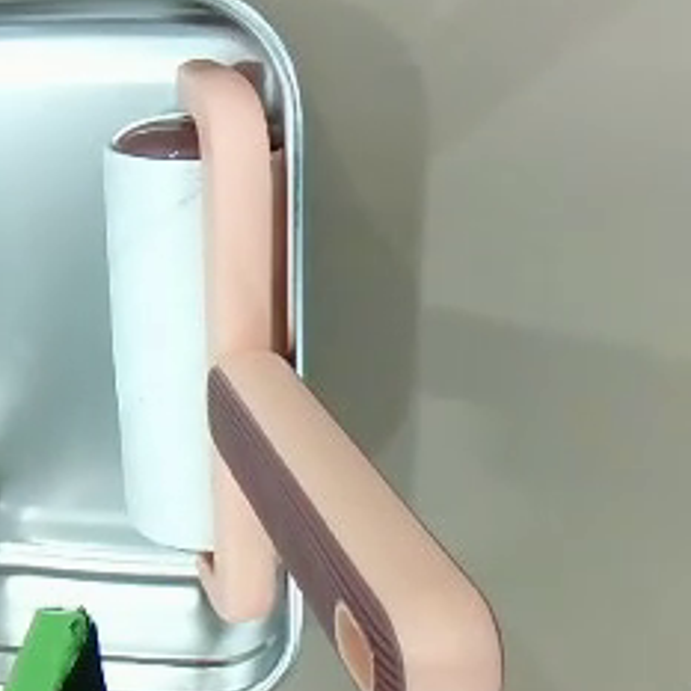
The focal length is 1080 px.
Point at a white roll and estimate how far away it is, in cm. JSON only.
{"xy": [155, 173], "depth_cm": 23.4}
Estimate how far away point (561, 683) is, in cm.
34.3
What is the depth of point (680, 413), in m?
0.307
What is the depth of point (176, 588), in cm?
30.8
